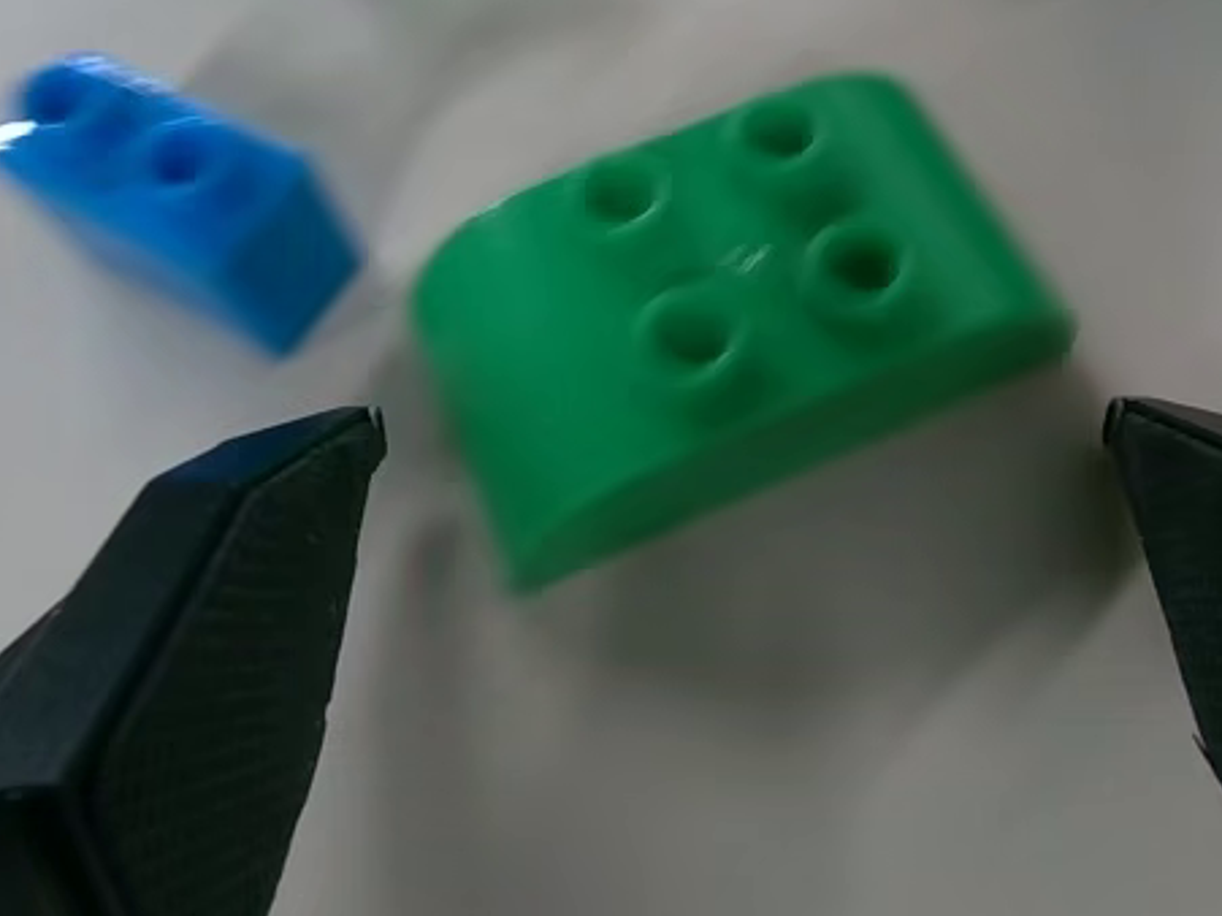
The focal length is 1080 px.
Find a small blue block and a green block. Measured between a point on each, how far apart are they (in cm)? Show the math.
Small blue block: pixel (177, 196), depth ≈ 9.7 cm
Green block: pixel (754, 291), depth ≈ 9.0 cm
Difference in the image plane ≈ 5.3 cm
Depth difference = 9.7 − 9.0 = 0.7 cm
Distance = √(difference in the image plane² + depth difference²) = √(5.3² + 0.7²) = 5.3 cm
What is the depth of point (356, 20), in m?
0.132
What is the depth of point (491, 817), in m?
0.092
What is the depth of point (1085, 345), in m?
0.110
